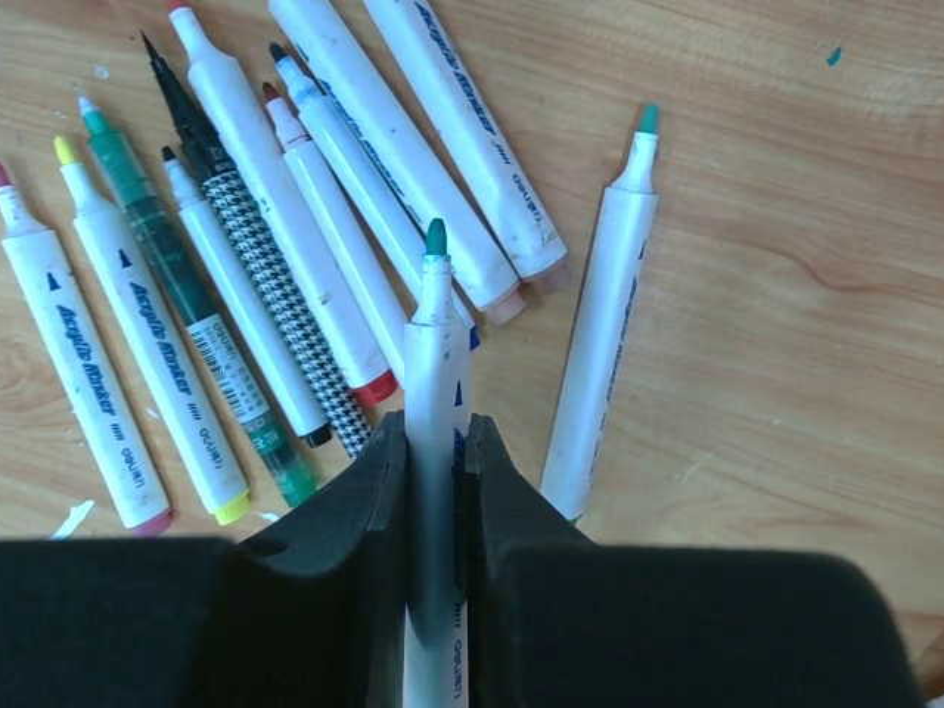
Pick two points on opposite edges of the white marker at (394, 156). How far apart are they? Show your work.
Physical size ≈ 1.3 cm
Edges: (379, 167), (422, 137)
Apparent size = √((422 − 379)² + (167 − 137)²) = 52 px
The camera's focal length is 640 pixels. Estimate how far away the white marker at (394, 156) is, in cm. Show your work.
Distance from the camera = focal length × physical size ÷ apparent size = 640 × 1.3 ÷ 52 = 16.0 cm
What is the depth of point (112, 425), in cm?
17.9
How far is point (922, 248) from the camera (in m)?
0.153
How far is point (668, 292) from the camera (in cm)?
16.2
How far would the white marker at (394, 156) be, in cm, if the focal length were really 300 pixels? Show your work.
Distance from the camera = focal length × physical size ÷ apparent size = 300 × 1.3 ÷ 52 = 7.5 cm
